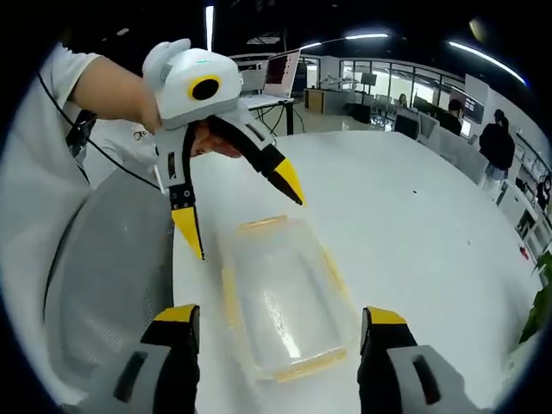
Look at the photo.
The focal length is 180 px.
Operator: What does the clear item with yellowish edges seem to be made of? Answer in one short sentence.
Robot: It seems to be made of clear plastic.
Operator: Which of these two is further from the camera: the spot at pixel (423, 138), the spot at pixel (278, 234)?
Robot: The spot at pixel (423, 138).
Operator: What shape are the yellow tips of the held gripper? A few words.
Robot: Pointed and tapered
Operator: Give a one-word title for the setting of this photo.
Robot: Office
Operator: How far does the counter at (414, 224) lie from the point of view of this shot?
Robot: 31.0 centimetres.
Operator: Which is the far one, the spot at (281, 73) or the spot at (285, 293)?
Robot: The spot at (281, 73).
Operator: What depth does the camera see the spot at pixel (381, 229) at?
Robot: 30.6 centimetres.
